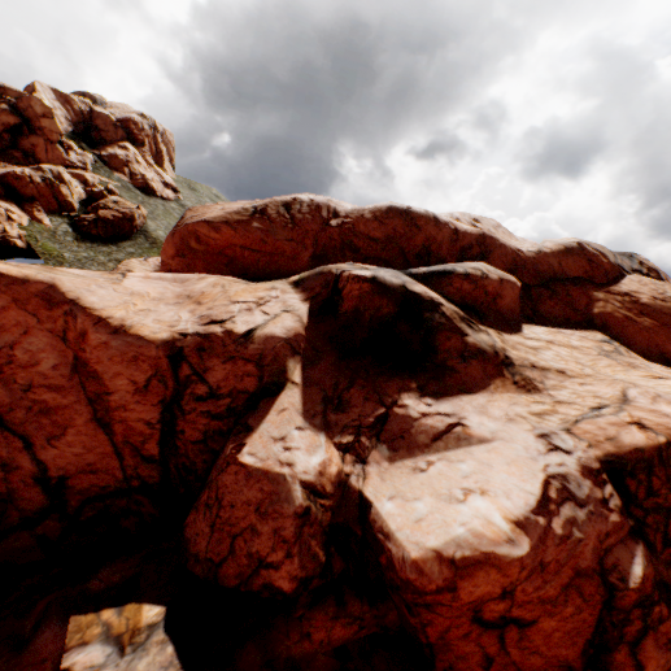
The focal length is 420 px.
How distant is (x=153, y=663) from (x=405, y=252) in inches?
815

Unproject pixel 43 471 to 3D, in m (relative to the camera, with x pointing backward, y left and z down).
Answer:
(-16.44, 11.04, 5.14)

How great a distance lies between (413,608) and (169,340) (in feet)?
40.5

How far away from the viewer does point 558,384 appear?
55.6 ft

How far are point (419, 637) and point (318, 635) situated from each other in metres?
2.72

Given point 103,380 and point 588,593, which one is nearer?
point 588,593

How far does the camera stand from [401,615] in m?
11.5

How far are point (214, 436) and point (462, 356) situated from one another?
10665 millimetres

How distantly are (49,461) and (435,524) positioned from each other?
47.5 feet

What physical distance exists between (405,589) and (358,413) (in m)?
6.33

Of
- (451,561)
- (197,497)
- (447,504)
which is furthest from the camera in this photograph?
(197,497)

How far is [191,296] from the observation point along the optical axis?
64.2 feet

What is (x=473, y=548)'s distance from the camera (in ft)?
34.2

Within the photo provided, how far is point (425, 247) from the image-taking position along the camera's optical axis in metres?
24.1

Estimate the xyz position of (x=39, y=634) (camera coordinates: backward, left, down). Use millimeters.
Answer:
(-12460, 8381, 8467)

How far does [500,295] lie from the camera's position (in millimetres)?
22143

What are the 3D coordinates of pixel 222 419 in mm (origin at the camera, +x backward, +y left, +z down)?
(-16054, 4246, 3174)

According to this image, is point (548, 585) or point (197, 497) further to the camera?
point (197, 497)

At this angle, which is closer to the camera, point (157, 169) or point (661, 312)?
point (661, 312)

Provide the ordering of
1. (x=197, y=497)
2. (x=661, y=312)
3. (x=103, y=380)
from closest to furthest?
(x=197, y=497) → (x=103, y=380) → (x=661, y=312)

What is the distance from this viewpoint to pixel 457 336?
1810 centimetres

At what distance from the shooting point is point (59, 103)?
226 ft

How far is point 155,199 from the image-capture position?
74.5m
